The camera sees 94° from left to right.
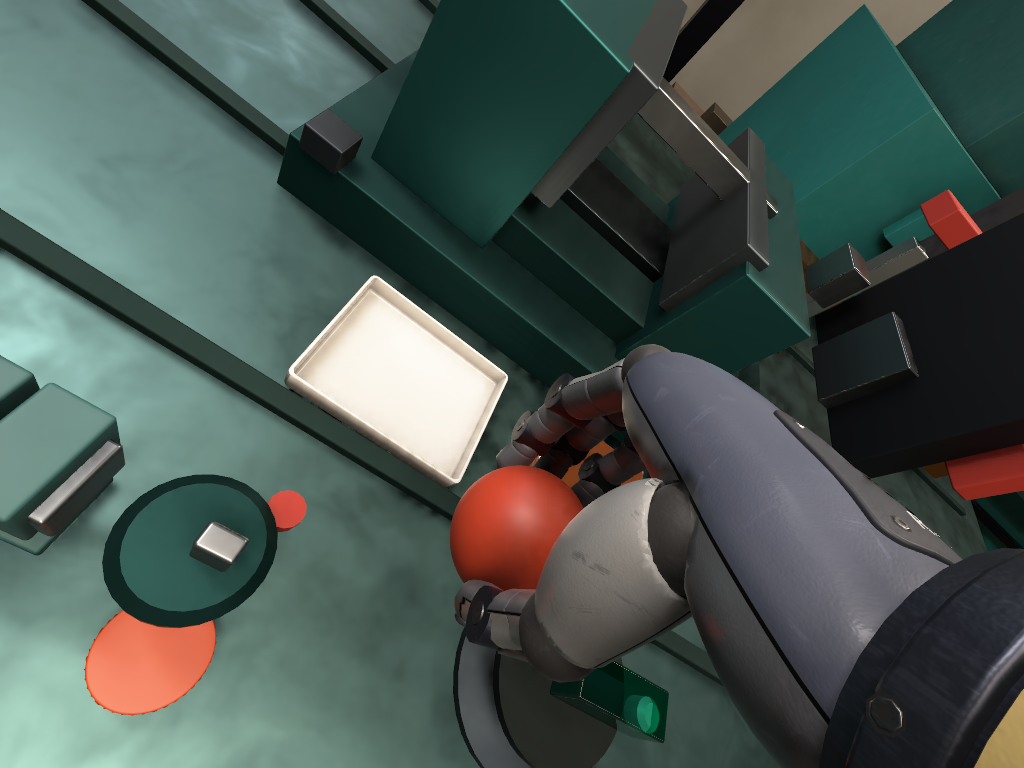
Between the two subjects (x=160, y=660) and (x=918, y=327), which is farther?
(x=918, y=327)

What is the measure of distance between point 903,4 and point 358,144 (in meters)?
3.883

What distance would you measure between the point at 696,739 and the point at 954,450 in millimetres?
342

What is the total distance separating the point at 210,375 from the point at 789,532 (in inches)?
14.81

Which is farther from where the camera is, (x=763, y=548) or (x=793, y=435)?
(x=793, y=435)

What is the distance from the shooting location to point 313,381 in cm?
38.1

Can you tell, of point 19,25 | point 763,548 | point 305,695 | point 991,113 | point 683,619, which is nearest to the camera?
point 763,548

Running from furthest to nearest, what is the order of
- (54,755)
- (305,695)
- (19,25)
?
1. (19,25)
2. (305,695)
3. (54,755)

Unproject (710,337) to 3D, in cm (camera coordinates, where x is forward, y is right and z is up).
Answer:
(46.1, 19.2, 4.5)

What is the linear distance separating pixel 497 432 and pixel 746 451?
1.258 ft

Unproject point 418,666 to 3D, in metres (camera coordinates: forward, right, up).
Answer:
(0.343, -0.067, -0.203)

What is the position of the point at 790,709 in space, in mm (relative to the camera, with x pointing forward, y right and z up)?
(64, 37, -43)

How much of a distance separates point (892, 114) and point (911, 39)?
0.800 metres

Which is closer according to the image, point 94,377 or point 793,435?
point 793,435

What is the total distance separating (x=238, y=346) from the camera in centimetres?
36.3

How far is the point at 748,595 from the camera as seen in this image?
0.072m

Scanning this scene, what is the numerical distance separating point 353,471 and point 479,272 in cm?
21.5

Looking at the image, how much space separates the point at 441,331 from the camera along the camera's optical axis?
1.501 feet

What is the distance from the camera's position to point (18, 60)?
35.8cm

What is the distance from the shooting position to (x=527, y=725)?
0.329 metres

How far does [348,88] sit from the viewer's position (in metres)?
0.546

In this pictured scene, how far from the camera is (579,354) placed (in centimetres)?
48.9

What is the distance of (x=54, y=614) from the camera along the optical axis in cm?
25.4
